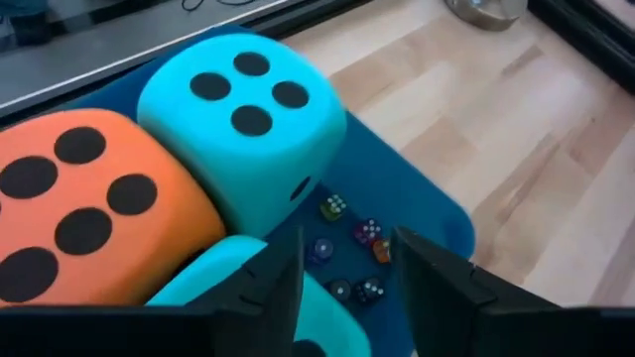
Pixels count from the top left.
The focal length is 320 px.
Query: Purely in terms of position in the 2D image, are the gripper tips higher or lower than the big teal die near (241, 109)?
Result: lower
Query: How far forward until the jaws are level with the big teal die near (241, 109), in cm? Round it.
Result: roughly 4 centimeters
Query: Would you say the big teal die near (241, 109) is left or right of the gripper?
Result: left
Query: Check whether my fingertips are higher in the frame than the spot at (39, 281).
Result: yes
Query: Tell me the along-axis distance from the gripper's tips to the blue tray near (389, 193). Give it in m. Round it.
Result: roughly 0.08 meters
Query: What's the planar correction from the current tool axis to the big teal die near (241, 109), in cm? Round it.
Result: 4 centimeters to the left, 4 centimeters up
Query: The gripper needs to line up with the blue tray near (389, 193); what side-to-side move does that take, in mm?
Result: 31 millimeters to the right
